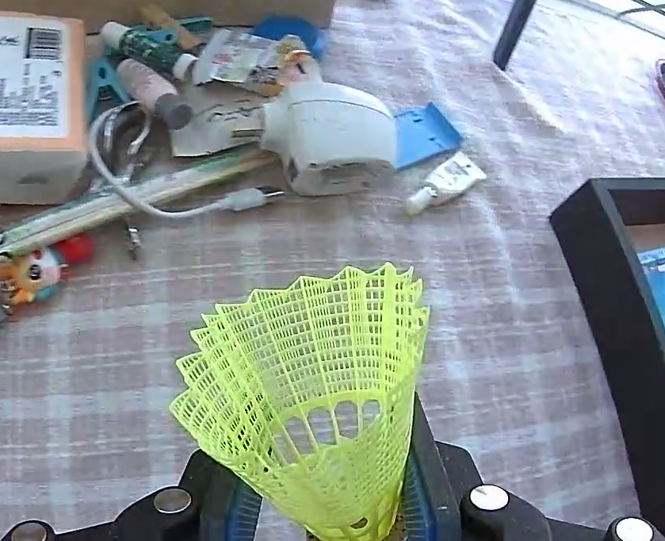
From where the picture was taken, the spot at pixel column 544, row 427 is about 22.8 centimeters away.
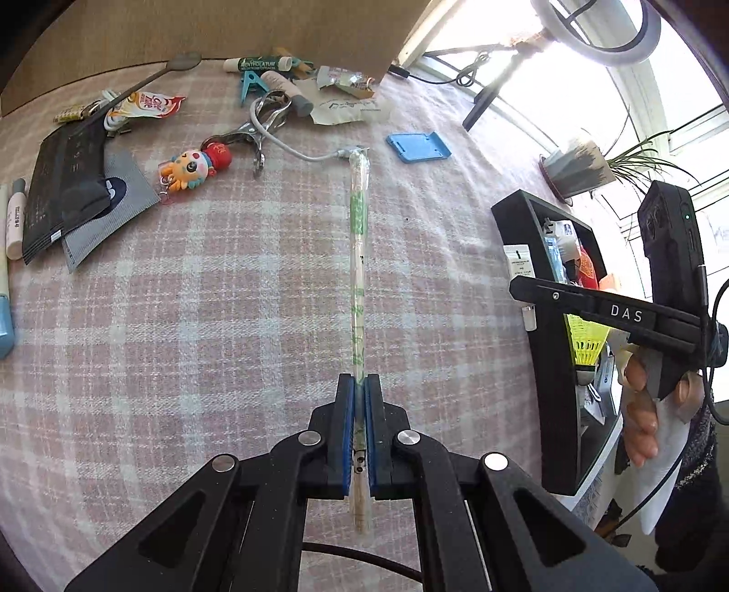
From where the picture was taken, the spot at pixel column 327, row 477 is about 6.6 centimeters away.
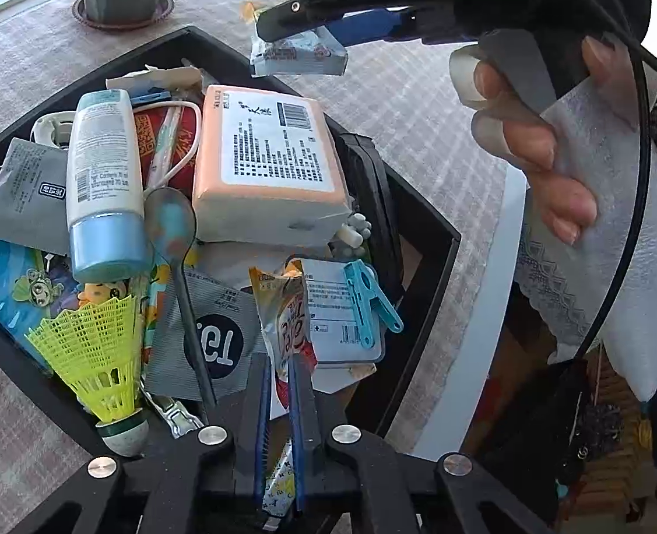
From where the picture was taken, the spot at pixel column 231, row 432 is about 7.5 centimeters away.
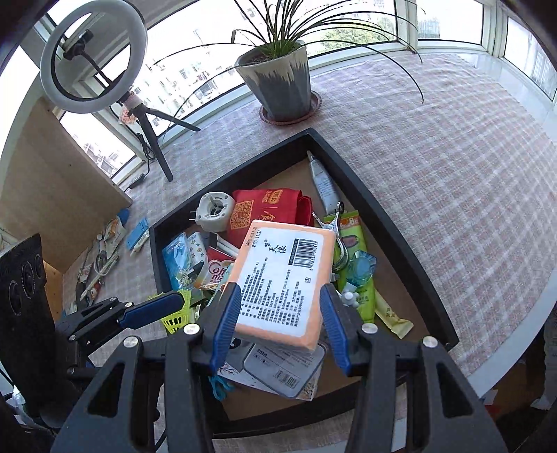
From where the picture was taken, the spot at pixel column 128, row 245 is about 40.9 centimeters away.
